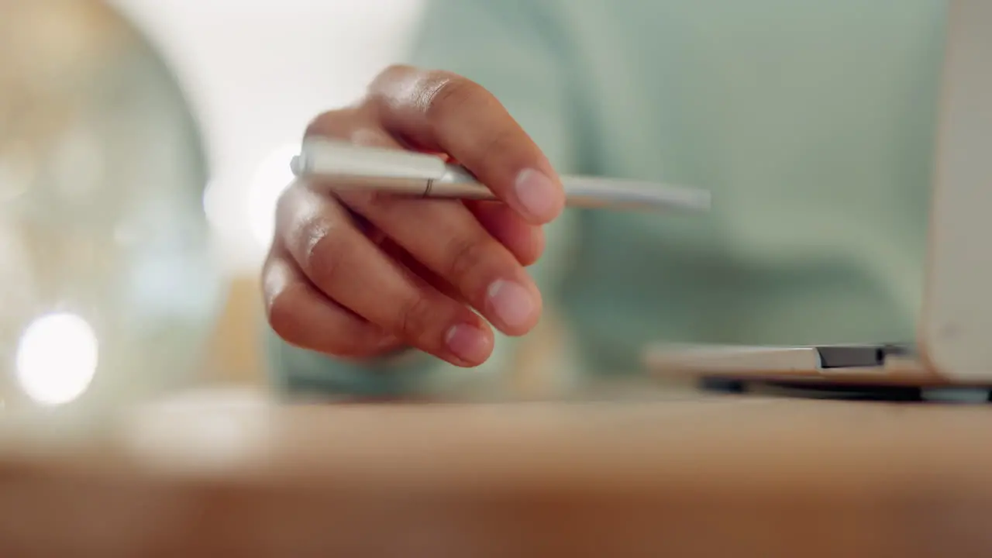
The photo places point x=758, y=471 at a depth of 8 inches.
The range from the camera to point x=358, y=369 is 16 inches.
As the crow flies, the silver pen near x=463, y=184 to point x=989, y=364 is 6 inches.
